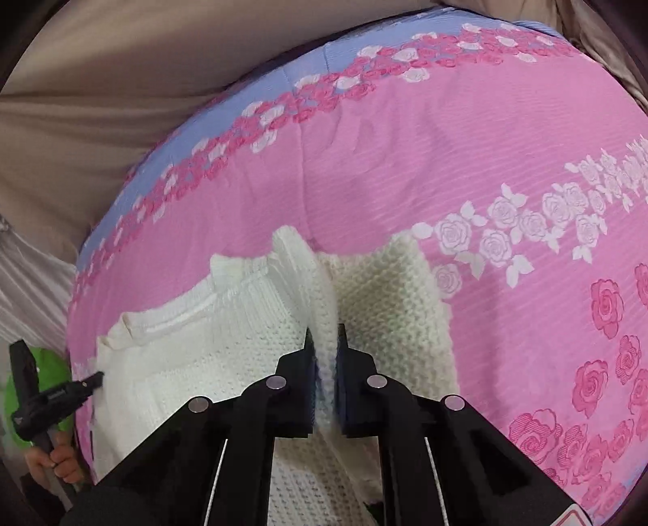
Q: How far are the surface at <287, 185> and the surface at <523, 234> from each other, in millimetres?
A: It comes to 195 mm.
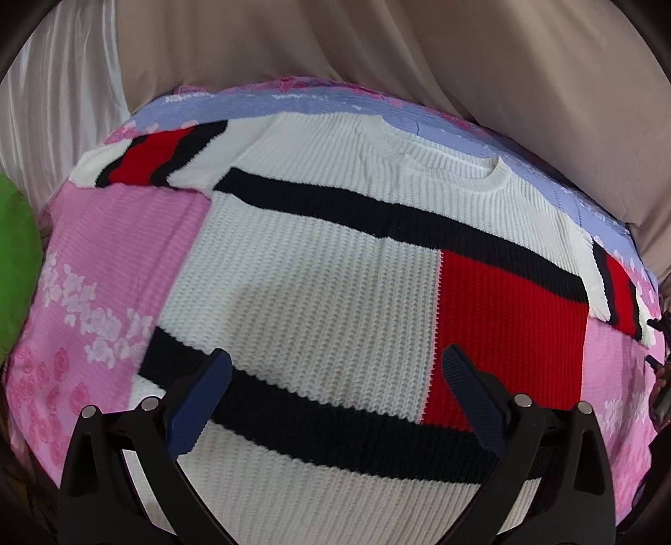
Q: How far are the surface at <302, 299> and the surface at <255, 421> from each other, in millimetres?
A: It comes to 100 mm.
